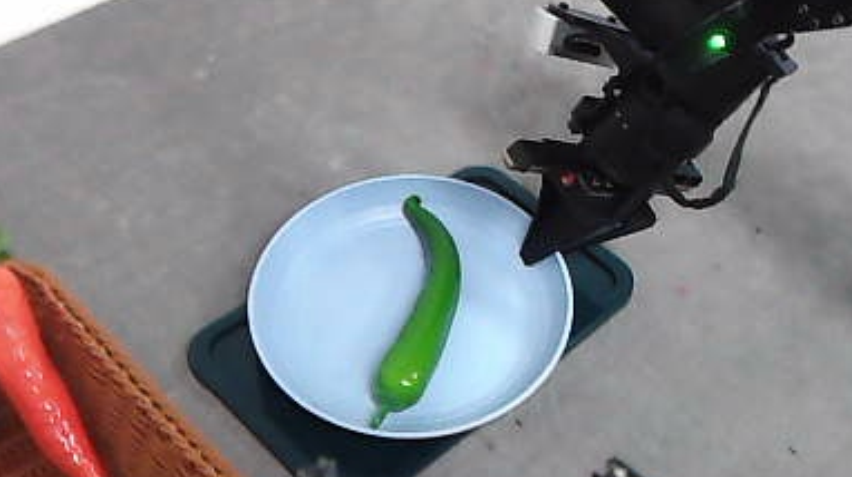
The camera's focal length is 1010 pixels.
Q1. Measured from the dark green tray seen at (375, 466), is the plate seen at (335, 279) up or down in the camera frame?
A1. up

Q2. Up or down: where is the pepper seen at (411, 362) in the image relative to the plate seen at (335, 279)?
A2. down

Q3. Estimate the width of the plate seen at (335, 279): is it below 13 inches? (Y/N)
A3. Y

